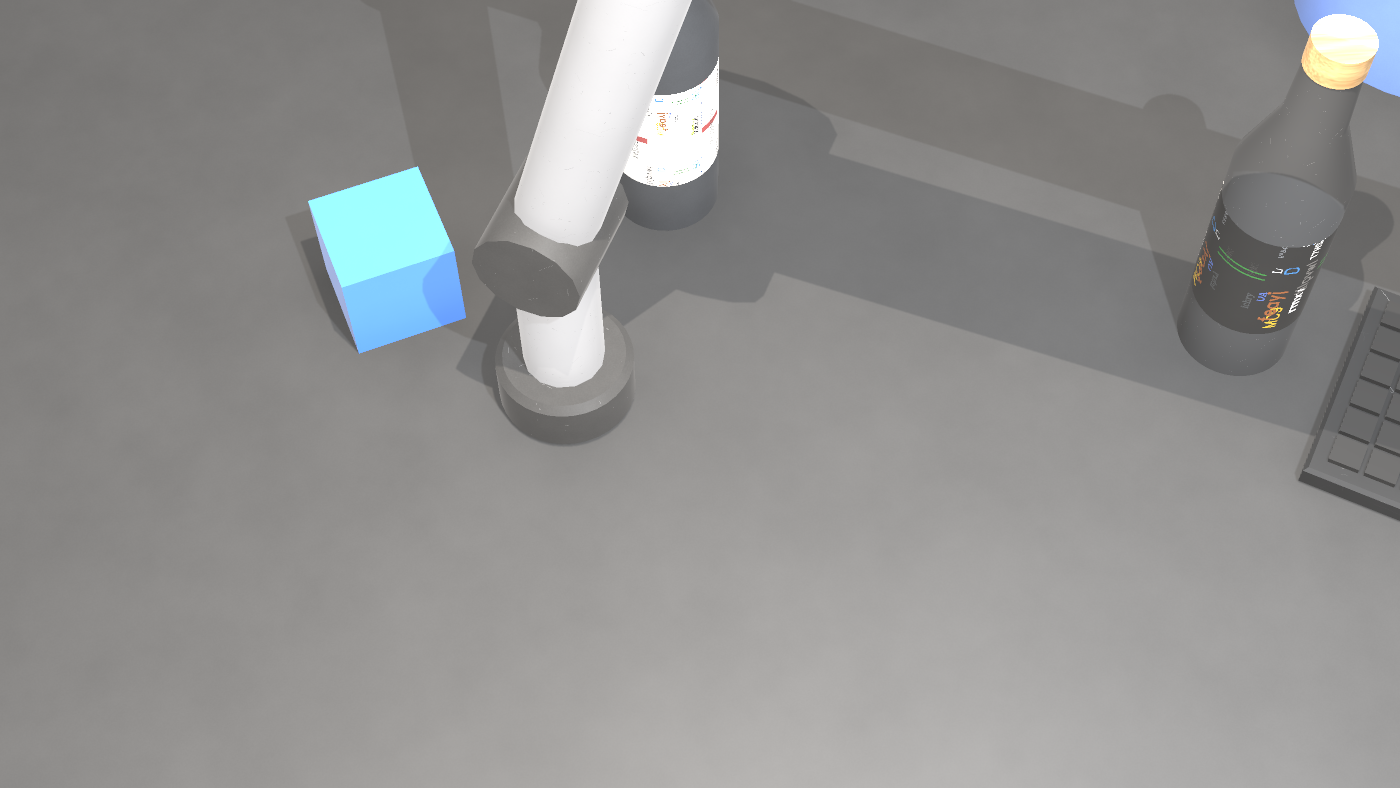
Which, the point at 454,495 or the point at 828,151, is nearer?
the point at 454,495

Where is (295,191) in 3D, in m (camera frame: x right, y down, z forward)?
(-0.231, -0.116, 1.154)

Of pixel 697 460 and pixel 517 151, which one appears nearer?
pixel 697 460

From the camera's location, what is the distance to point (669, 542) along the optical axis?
1030mm

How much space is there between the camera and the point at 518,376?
1044 millimetres

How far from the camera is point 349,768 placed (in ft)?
3.166

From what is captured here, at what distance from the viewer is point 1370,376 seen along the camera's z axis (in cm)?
106.3

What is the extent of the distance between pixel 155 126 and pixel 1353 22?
2.199 ft

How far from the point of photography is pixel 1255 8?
1.227m

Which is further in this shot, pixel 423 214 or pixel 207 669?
pixel 423 214

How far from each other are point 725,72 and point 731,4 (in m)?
0.055

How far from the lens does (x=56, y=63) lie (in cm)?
120.7

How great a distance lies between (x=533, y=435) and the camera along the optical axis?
1.059m

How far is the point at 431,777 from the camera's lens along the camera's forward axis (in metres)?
0.962

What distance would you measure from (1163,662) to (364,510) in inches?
16.16

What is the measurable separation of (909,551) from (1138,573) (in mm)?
116

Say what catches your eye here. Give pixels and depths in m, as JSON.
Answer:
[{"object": "cube", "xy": [388, 259], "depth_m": 1.052}]

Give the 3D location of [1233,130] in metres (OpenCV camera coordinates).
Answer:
(0.311, -0.154, 1.176)
